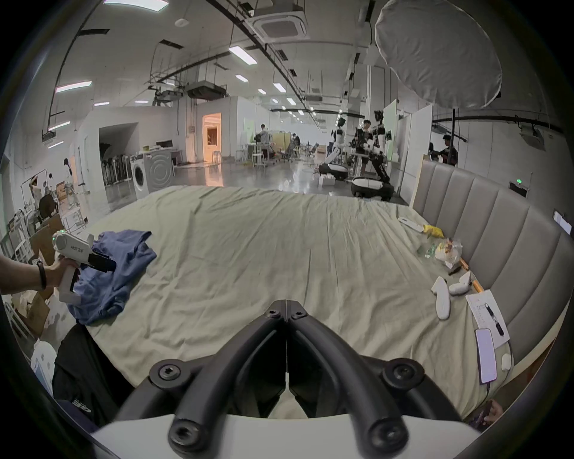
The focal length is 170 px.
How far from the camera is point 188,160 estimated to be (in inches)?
245.20

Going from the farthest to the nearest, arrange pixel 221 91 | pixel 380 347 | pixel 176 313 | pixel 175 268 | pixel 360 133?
pixel 221 91 → pixel 360 133 → pixel 175 268 → pixel 176 313 → pixel 380 347

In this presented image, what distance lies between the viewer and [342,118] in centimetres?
332.2

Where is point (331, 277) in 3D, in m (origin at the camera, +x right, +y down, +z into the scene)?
(0.116, 0.124, 0.422)

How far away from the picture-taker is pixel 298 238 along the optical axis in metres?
0.587

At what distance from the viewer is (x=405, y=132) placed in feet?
8.621

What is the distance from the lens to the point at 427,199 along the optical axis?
2.506ft

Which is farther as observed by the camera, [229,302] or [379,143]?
[379,143]

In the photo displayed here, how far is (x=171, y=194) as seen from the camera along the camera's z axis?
1021mm

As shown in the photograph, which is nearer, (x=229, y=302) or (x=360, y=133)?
(x=229, y=302)

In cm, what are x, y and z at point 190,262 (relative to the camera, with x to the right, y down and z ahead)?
(-27.9, 9.5, 43.3)

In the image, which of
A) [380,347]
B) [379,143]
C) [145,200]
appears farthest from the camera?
[379,143]

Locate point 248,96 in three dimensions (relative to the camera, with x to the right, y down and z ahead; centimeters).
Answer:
(-170.1, -592.5, 588.4)

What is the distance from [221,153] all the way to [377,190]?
21.201 ft

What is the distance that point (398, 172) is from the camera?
3.024 metres

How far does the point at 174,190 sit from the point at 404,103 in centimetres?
699.6

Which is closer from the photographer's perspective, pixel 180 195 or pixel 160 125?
pixel 180 195

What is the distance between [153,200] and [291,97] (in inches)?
293.20

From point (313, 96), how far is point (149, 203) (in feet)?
25.039

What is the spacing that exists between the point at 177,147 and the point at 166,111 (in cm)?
174.1

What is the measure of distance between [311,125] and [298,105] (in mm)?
1130

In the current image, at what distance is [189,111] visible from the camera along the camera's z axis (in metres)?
5.399

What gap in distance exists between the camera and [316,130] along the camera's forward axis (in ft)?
19.963
